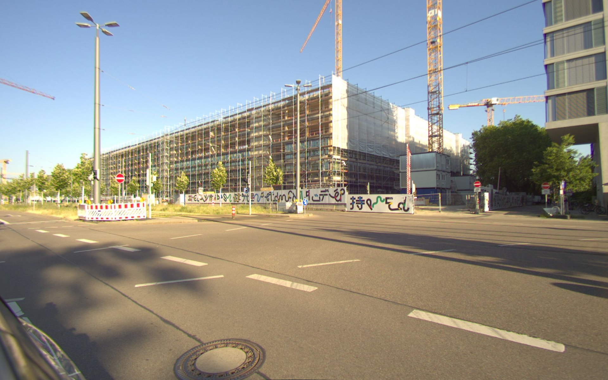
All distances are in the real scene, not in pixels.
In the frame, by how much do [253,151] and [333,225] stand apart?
180 ft

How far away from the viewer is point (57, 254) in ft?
26.5

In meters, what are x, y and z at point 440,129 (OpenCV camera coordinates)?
(27.21, -11.11, 60.85)

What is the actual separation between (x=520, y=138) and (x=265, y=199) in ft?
219

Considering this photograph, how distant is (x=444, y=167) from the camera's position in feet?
176

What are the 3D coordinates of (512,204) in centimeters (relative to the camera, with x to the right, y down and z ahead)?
(3763, 266, 5578)

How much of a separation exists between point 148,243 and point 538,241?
11.9m

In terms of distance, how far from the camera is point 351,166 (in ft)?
205

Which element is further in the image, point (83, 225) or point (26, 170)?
point (26, 170)

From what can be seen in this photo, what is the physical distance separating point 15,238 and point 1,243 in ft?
5.76

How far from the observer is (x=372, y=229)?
13560 mm

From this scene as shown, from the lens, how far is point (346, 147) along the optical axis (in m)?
55.2

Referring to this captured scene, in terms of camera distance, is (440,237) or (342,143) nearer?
(440,237)

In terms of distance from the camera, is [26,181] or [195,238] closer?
[195,238]

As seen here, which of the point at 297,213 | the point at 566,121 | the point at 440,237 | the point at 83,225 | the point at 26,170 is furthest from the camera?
the point at 26,170

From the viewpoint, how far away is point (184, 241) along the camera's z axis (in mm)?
10239

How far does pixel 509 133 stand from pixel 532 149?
6986 millimetres

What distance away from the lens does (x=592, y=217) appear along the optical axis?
85.8ft

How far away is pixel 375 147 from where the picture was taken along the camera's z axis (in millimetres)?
62852

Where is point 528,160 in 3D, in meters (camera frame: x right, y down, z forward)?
(54.69, -6.70, 75.17)

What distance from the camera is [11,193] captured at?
63831 mm

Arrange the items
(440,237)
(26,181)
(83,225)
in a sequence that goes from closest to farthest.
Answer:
(440,237) < (83,225) < (26,181)

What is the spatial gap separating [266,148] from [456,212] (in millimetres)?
41104
